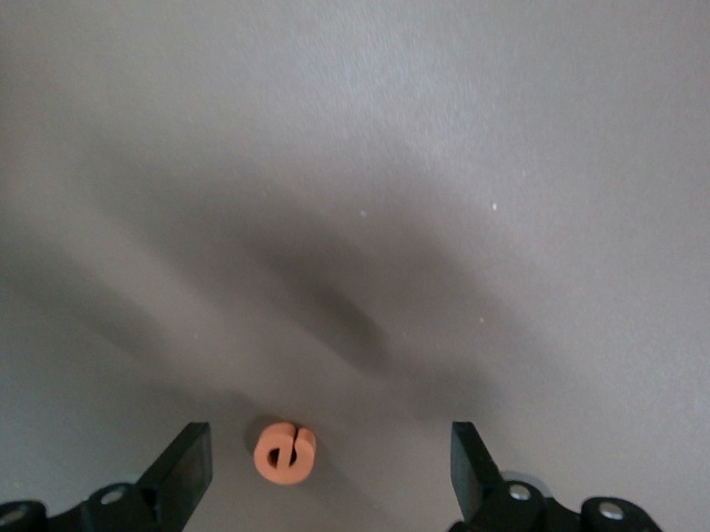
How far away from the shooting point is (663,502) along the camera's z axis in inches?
7.41

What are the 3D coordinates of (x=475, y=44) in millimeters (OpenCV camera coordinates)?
(41, -79, 148)

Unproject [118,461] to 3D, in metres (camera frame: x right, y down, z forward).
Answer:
(-0.109, 0.087, 0.194)

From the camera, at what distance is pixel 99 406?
0.616 ft

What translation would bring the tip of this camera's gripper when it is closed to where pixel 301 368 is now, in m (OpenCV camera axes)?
(-0.014, -0.021, 0.016)

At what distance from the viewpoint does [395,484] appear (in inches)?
7.55

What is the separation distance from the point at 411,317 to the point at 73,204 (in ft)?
0.46

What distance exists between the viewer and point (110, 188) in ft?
0.54

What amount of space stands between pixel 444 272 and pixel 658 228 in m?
0.08

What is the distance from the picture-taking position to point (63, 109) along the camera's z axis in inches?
6.25

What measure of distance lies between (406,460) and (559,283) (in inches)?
3.93

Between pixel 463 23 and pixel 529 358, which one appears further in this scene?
pixel 529 358

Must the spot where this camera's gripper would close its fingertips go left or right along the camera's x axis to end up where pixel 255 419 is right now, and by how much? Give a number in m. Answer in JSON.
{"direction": "left", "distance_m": 0.034}

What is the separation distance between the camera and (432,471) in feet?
0.62

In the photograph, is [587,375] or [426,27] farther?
[587,375]

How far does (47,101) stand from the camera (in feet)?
0.52

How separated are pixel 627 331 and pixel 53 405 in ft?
0.81

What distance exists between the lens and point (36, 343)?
0.595 ft

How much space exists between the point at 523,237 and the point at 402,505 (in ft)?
0.43

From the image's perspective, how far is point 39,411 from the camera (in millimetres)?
189

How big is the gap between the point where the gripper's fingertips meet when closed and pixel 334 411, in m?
0.02

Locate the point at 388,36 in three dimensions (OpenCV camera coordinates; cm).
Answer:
(1.1, -8.2, 14.9)

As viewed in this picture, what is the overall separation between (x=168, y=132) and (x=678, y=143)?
0.611ft

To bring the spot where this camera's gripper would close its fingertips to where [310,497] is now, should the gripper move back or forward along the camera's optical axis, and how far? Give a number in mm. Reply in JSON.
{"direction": "forward", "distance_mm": 31}

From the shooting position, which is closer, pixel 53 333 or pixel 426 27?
pixel 426 27
